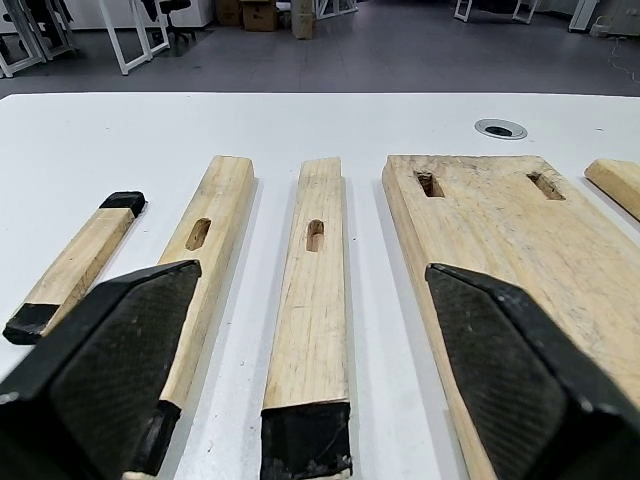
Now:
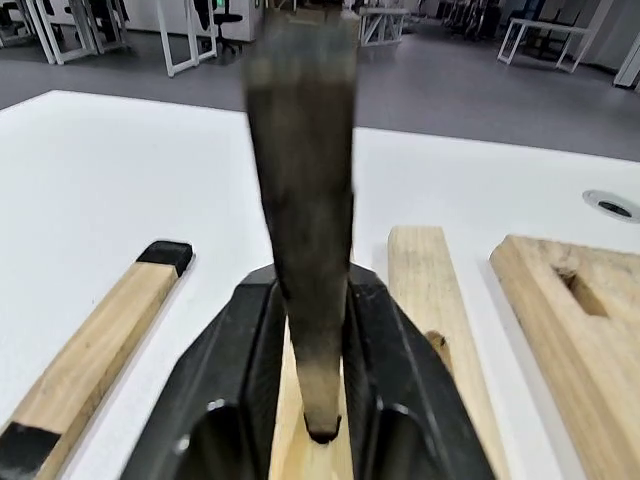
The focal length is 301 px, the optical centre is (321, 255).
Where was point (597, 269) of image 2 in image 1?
[449, 169]
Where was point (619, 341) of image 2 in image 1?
[445, 209]
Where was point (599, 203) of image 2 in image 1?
[486, 128]
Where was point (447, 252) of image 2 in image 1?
[338, 173]
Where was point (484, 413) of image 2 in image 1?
[337, 254]
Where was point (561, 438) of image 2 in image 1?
[403, 274]
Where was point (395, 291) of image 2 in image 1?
[295, 201]
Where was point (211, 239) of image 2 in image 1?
[160, 191]
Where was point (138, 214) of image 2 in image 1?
[99, 181]
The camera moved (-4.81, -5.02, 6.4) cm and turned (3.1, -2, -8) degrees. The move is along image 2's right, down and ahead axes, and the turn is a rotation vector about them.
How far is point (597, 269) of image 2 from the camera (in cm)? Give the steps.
Match in image 1: (449, 169)
Lens distortion: small
Without the rotation = (449, 169) rotated by (-3.1, 2, 8) degrees = (470, 204)
Parallax in x = 470 − 597 = -127 px
Pixels from centre = 470 − 321 = 149 px
Depth = (focal length × move right − pixels from centre × move ahead) / parallax = (301 × (-4.81) − 149 × 6.4) / (-127) = (-1447.81 − 953.6) / (-127) = -2401.41 / (-127) = 18.9 cm
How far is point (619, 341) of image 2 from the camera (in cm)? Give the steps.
Match in image 1: (445, 209)
Lens distortion: small
Without the rotation = (445, 209) rotated by (-3.1, 2, 8) degrees = (461, 243)
Parallax in x = 461 − 619 = -158 px
Pixels from centre = 461 − 321 = 140 px
Depth = (focal length × move right − pixels from centre × move ahead) / parallax = (301 × (-4.81) − 140 × 6.4) / (-158) = (-1447.81 − 896) / (-158) = -2343.81 / (-158) = 14.8 cm
